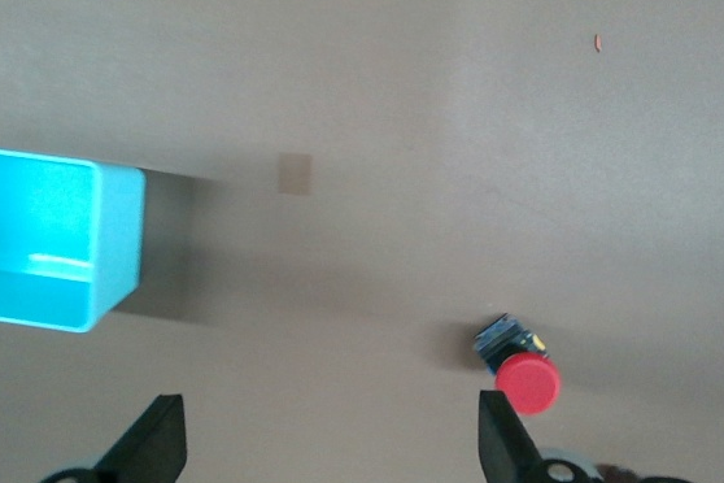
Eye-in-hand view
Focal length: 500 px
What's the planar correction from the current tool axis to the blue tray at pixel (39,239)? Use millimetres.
238 millimetres to the left / 24 millimetres up
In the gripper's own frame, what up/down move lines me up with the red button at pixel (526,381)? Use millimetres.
48 millimetres down
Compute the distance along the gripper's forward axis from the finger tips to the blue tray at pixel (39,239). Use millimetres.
217 millimetres
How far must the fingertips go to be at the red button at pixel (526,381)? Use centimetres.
17.3 centimetres
